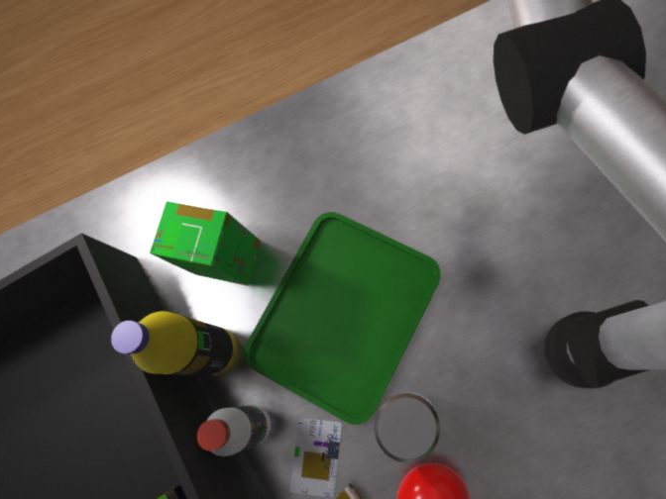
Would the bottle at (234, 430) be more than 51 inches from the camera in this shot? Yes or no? no
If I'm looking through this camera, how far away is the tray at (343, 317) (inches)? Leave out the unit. 27
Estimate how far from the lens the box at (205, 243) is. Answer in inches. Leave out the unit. 24
